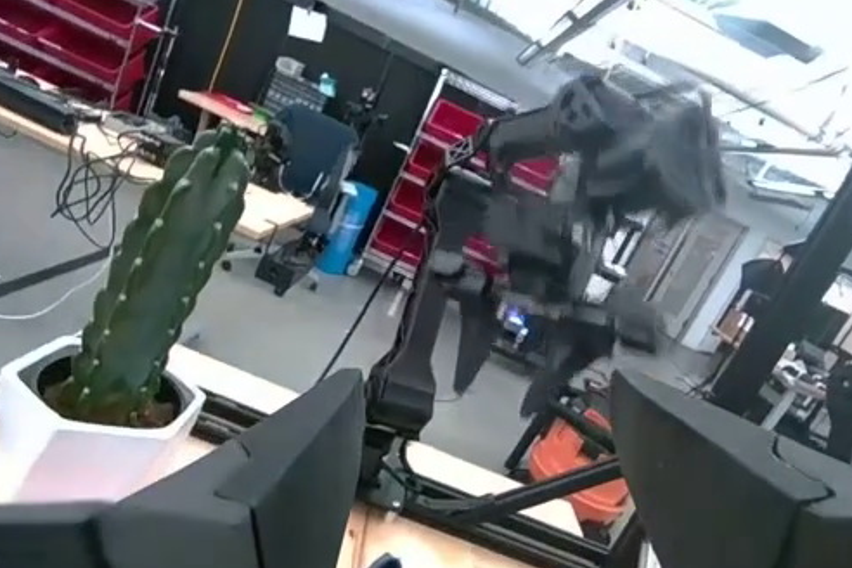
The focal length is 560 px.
How far does the arm still need to advance before the fingertips are even with the white pot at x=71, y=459 (mm)? Answer: 235
Sideways, where's the white pot compared to the fingertips (mm)? Positive means right. Answer: -273
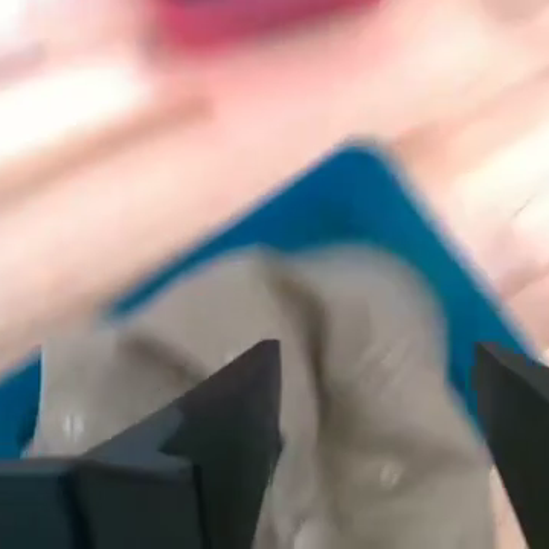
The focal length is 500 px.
How far does the arm still need to advance before the fingertips are even with the blue bin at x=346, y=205 (mm)? Answer: 202
Sideways, where's the tan cloth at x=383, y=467 compared to the fingertips (mm)? Positive means right. Answer: 9
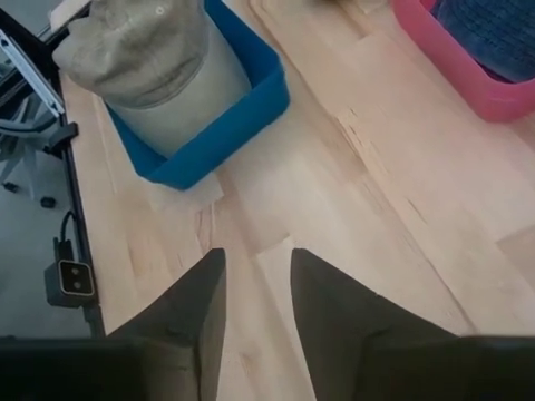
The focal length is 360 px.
How far does the arm still need to advance before the fingertips are even with the blue bin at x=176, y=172 (mm)? Answer: 283
Sideways, where's the hat at x=523, y=35 compared to the fingertips (mm)? Positive means right. Answer: 212
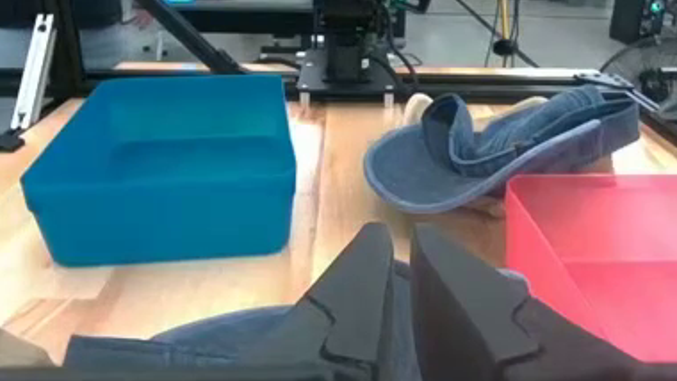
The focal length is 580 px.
How far does the arm still need to advance before the fingertips are even with the stitched brim (mm)? Answer: 328
Sideways, where's the stitched brim compared to the fingertips (mm)? Count right as positive. Answer: 47
